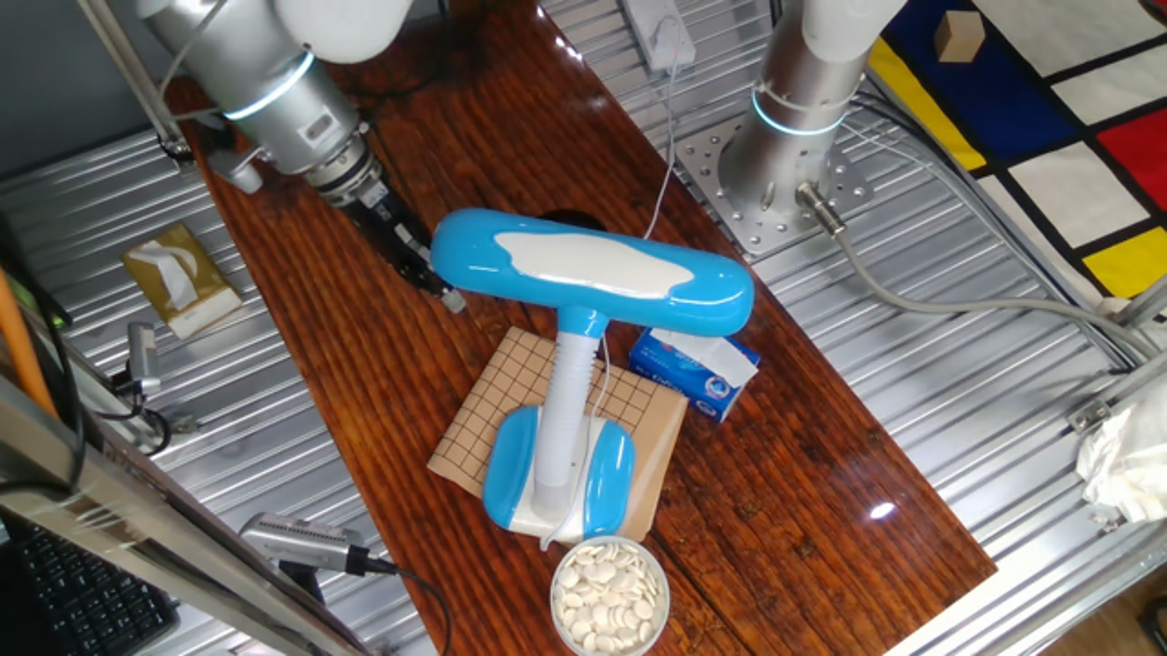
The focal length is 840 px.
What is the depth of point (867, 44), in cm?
95.1
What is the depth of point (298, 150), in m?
0.786
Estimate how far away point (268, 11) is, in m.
0.698
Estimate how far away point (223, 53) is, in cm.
72.0
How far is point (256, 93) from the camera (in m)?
0.746
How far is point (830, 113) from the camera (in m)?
1.043
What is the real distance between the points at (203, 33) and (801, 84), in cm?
65.4
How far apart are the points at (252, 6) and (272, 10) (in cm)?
1.7
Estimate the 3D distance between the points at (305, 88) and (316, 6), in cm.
15.5
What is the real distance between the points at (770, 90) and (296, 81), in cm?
57.6
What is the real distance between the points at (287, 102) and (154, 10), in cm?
12.4
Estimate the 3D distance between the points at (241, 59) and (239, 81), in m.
0.020
